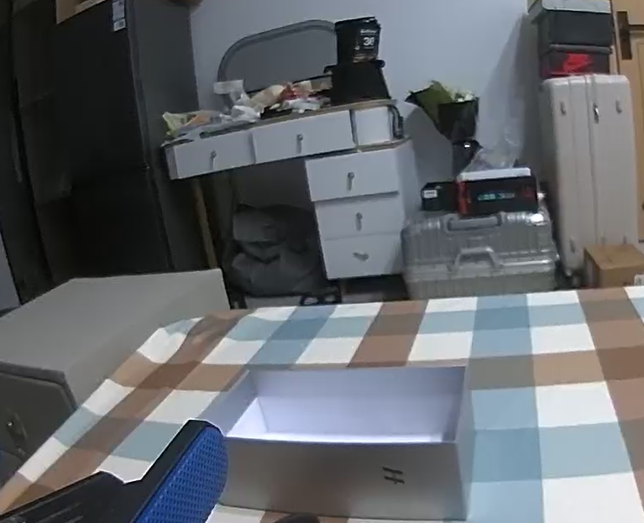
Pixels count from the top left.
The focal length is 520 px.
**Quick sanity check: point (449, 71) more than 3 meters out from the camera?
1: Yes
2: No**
2

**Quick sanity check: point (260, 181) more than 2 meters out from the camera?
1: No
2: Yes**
2

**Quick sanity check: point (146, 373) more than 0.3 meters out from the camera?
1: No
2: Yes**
2

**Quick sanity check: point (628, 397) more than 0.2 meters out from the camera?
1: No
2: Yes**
2

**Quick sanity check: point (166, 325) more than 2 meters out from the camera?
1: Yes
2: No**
2

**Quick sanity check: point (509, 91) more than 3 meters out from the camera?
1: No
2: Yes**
1

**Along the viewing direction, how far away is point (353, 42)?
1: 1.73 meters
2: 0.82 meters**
1

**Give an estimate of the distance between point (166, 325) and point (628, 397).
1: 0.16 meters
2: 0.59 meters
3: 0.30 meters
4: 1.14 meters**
2

